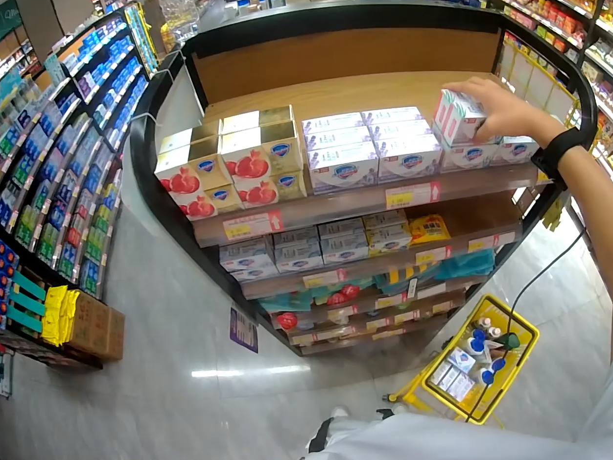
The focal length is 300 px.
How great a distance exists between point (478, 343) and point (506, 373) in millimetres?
161

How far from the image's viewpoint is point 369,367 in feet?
4.367

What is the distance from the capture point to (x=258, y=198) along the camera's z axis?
441mm

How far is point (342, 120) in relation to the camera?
452 millimetres

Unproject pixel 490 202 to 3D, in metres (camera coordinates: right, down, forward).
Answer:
(0.505, -0.079, 0.717)

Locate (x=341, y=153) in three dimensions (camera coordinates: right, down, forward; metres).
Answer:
(0.048, -0.109, 0.413)

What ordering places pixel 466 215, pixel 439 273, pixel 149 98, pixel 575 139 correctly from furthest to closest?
pixel 439 273
pixel 466 215
pixel 149 98
pixel 575 139

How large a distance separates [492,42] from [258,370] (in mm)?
1617

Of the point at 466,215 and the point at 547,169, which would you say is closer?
the point at 547,169

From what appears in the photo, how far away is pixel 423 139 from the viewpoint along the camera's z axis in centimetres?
41.3

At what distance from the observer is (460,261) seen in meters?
0.808

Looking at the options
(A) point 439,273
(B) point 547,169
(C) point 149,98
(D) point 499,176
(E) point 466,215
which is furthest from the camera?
(A) point 439,273

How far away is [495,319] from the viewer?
36.61 inches

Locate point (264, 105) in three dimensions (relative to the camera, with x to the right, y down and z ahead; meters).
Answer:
(-0.096, -0.263, 0.599)

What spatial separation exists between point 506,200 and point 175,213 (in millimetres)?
803

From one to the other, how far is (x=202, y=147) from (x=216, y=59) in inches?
12.51

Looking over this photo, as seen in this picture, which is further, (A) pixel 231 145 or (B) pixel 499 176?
(B) pixel 499 176

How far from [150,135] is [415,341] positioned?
1415mm

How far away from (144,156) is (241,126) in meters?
0.140

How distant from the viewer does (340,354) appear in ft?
4.578

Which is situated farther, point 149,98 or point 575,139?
point 149,98

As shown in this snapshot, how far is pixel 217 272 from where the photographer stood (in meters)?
0.584

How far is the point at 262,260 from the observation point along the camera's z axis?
22.84 inches
